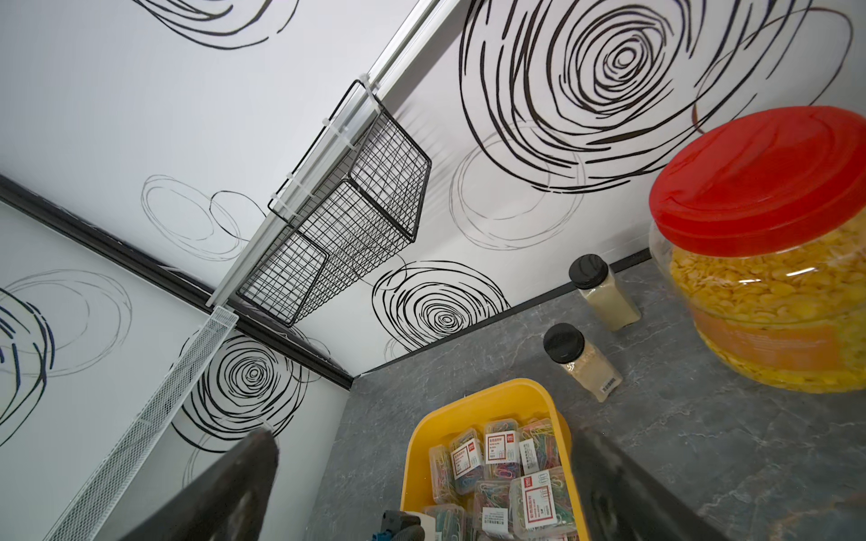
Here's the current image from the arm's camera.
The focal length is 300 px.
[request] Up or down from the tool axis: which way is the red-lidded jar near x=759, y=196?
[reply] Up
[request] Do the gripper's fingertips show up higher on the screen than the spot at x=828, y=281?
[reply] No
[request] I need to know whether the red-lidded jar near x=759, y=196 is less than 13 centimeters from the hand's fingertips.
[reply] No
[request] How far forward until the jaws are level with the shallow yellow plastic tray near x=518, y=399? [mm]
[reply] 233 millimeters
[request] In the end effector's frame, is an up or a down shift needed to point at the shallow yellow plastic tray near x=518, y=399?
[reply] Down
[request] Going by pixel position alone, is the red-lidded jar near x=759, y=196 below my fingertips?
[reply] No
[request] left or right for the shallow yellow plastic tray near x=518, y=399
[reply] Right
